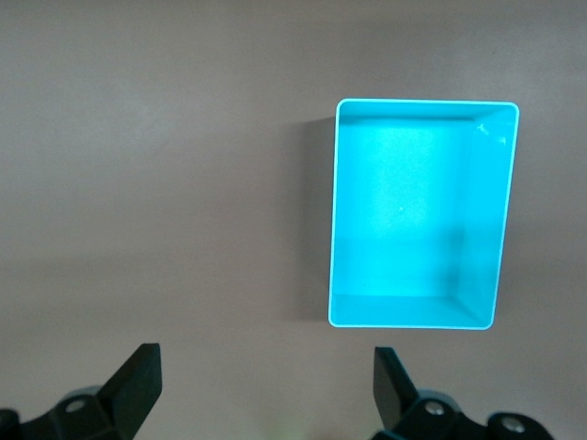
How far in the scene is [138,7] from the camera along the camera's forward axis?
0.551 m

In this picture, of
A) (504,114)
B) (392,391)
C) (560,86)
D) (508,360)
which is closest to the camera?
(392,391)

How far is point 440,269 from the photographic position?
61.4cm

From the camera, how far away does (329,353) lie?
25.35 inches

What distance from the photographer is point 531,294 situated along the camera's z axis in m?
0.619

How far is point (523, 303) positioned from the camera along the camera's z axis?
0.622m

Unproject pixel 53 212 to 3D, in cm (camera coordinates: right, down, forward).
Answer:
(-40.4, -1.2, 60.8)

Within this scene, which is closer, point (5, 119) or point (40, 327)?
point (5, 119)

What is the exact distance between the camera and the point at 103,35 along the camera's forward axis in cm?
55.9

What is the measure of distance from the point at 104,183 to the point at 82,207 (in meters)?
0.057

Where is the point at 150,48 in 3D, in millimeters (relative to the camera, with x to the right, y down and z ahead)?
(-221, -266, 561)

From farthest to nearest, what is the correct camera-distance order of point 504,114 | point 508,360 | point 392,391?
point 508,360 → point 504,114 → point 392,391

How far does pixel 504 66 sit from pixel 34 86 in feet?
2.421

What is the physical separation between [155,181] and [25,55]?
0.275 meters

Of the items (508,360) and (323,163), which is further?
(508,360)

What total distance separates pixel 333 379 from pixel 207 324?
0.246 m

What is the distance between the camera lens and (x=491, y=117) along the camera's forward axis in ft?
1.730

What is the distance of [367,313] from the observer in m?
0.564

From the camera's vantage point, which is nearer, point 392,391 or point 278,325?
point 392,391

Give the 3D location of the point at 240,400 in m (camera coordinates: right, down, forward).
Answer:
(-0.097, 0.332, 0.663)

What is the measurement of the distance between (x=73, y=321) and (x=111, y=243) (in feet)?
0.533

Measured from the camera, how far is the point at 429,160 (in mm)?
583

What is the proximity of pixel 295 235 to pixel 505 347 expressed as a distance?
1.386 ft
